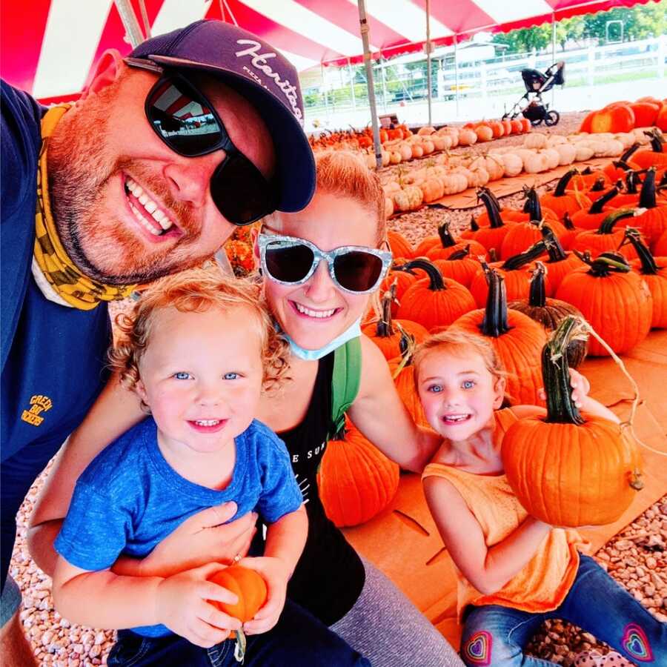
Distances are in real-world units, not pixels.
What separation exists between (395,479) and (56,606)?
1125mm

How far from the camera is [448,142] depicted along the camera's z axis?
8.25 metres

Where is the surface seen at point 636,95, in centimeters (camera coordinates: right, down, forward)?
(741, -582, 1317)

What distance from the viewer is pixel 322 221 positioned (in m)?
1.05

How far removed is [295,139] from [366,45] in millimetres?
4677

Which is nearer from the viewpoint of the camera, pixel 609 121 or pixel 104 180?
pixel 104 180

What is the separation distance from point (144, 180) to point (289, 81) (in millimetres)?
348

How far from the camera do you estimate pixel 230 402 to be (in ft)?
3.02

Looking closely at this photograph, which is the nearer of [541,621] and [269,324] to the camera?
[269,324]

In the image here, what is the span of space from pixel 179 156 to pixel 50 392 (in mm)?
492

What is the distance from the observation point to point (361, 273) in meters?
1.07

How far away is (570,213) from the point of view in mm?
3637

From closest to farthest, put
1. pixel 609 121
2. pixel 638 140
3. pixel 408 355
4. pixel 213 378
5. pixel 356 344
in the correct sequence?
pixel 213 378
pixel 356 344
pixel 408 355
pixel 638 140
pixel 609 121

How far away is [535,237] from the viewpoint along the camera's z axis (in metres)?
2.99

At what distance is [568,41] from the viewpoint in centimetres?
2766

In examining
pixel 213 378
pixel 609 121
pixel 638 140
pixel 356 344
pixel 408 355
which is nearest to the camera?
pixel 213 378

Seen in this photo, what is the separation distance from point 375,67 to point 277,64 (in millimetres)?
17666

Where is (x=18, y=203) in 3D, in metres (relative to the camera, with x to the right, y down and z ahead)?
(-0.50, -0.21, 0.85)

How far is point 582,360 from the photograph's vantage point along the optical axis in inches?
80.7

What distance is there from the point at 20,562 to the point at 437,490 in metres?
1.70

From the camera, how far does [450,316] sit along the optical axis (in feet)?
7.85

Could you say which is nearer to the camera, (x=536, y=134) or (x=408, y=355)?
(x=408, y=355)

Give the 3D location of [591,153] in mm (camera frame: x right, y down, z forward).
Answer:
(3034, -2118, 6355)
